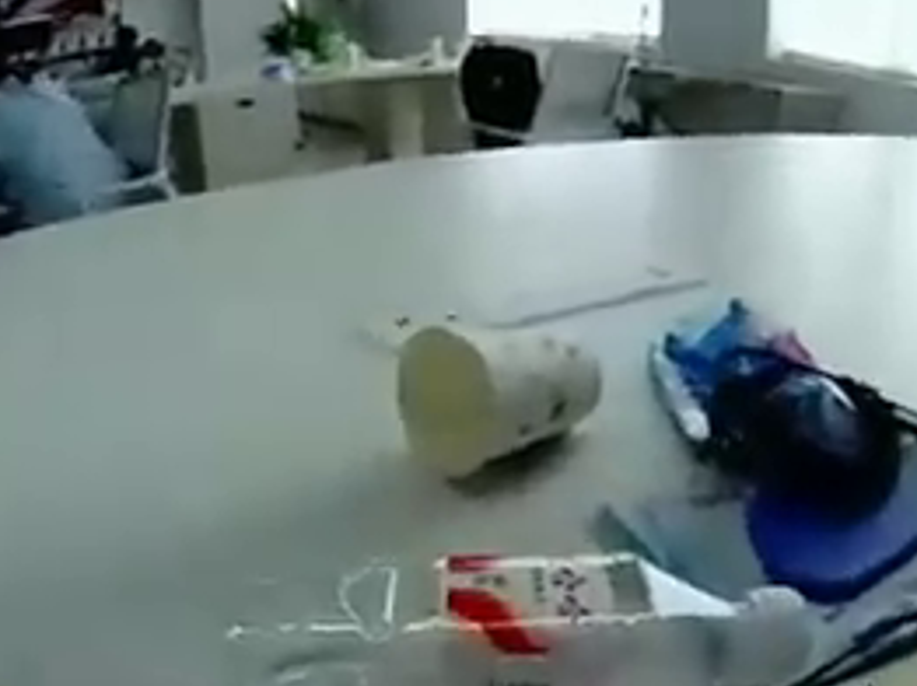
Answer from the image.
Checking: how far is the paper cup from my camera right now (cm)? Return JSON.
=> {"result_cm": 30.9}
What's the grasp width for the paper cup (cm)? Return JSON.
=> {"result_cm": 5.5}
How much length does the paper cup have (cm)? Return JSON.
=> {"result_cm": 9.4}
